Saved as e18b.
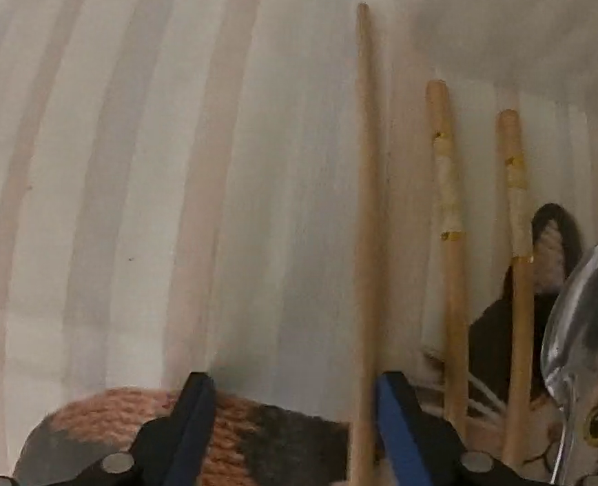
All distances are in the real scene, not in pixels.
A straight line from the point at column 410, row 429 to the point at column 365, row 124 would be 9 centimetres long.
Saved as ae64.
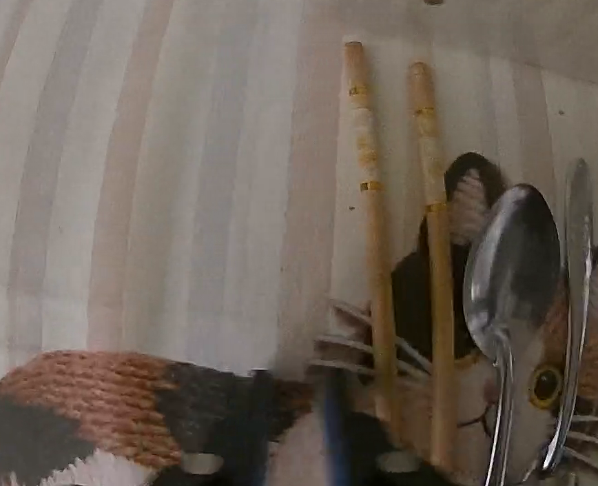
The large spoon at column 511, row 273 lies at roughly 12 centimetres from the camera.
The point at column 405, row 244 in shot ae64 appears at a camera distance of 13 centimetres.
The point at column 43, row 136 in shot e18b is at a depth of 13 centimetres.
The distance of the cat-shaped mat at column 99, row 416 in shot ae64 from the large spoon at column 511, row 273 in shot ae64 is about 14 centimetres.
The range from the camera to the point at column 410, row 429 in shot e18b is 8 centimetres.
